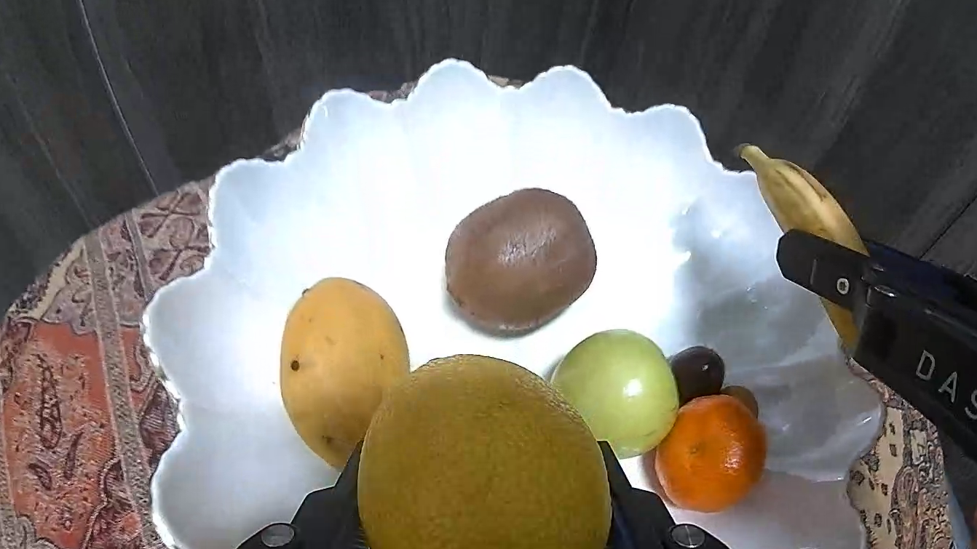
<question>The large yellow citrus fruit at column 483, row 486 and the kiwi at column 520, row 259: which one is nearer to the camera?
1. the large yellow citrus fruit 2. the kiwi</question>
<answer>1</answer>
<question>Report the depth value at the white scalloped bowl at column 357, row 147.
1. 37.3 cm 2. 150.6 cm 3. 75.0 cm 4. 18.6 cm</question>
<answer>4</answer>
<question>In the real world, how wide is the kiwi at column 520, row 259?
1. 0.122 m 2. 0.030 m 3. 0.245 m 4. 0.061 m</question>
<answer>4</answer>
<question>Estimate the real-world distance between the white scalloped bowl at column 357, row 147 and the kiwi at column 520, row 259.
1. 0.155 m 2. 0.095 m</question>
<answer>2</answer>
